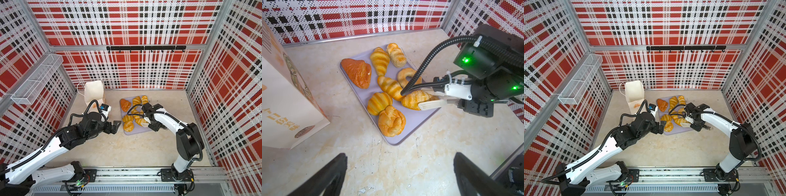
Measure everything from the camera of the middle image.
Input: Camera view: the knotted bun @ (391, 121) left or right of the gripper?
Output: Left.
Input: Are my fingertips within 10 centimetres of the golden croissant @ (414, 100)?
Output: No.
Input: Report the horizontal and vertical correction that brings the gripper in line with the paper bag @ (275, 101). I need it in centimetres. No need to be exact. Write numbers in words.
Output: Twenty centimetres left, then zero centimetres up.
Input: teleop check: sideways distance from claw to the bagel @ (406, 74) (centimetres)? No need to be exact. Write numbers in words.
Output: Three centimetres right.
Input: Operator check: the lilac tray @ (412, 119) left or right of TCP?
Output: Right.
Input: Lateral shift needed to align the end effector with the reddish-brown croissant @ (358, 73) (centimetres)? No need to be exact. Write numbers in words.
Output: Fifteen centimetres left.
